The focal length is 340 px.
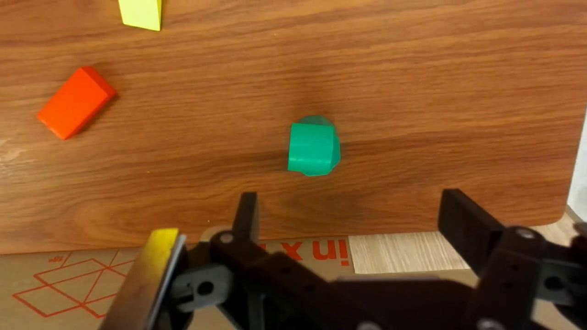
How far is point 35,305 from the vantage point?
30.2 centimetres

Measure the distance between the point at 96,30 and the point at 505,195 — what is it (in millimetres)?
365

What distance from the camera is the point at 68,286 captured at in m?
0.318

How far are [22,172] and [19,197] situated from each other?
0.096 ft

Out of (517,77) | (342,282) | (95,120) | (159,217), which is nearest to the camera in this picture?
(342,282)

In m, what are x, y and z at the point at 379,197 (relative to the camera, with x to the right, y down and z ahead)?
(0.076, 0.028, 0.302)

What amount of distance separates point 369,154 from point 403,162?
1.18 inches

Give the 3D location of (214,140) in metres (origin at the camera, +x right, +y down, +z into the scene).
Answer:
(-0.069, -0.023, 0.290)

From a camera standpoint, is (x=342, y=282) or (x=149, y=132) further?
(x=149, y=132)

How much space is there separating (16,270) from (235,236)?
352 mm

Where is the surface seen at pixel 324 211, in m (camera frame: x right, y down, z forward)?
(0.028, 0.041, 0.310)

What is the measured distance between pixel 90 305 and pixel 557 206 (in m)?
0.420

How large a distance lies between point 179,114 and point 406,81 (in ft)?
0.615

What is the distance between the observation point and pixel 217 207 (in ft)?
1.033

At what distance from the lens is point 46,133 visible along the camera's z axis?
0.976ft

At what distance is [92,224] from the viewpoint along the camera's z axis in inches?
12.96

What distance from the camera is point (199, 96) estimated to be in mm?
278

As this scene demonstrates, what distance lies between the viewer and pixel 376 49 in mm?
257

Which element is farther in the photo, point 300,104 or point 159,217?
point 159,217

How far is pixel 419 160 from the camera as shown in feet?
0.943

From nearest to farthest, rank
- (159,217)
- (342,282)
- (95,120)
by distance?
(342,282) → (95,120) → (159,217)

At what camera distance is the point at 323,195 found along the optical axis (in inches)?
11.98

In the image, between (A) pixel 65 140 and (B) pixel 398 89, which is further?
(A) pixel 65 140
